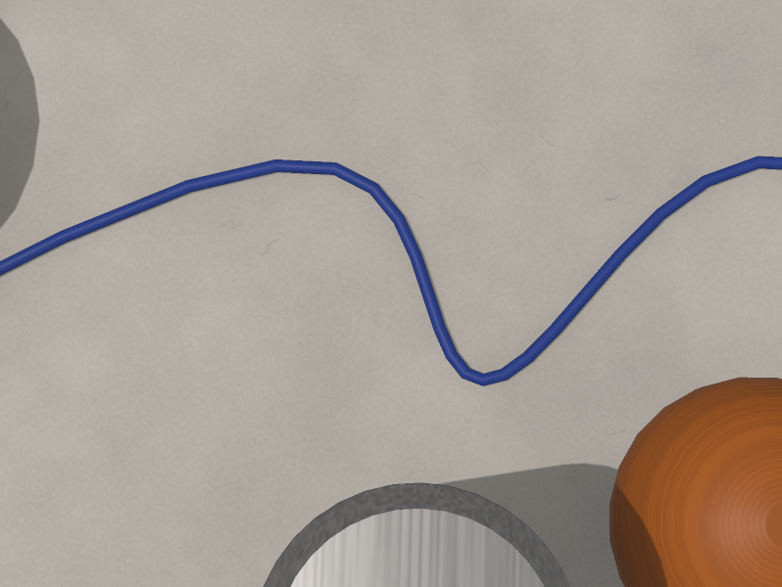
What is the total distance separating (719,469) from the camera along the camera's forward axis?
341 millimetres

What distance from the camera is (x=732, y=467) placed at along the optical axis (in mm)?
341

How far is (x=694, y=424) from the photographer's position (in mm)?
351

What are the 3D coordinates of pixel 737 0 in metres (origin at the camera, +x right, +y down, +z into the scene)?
(0.086, -0.072, 0.411)

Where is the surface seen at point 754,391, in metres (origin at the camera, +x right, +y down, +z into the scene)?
(0.077, 0.021, 0.354)

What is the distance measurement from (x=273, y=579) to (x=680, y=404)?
0.422ft

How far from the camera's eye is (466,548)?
0.859 feet

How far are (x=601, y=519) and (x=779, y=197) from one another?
0.090 meters

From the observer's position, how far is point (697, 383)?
39.9 centimetres

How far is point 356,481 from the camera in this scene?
1.301 feet

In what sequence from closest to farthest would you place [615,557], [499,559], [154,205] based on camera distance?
[499,559] → [615,557] → [154,205]

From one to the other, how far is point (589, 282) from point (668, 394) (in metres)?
0.033

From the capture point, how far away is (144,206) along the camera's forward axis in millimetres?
402

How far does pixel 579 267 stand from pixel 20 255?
0.135 m

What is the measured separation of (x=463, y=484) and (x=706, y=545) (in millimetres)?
74

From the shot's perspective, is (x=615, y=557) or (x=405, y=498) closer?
(x=405, y=498)

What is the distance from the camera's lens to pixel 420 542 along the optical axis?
262 mm

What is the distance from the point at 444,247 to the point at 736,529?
0.106 meters

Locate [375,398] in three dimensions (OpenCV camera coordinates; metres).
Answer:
(-0.004, 0.025, 0.399)

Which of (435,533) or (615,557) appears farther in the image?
(615,557)

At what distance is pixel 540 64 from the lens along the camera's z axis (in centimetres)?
40.9

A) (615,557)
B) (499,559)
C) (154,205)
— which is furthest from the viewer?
(154,205)
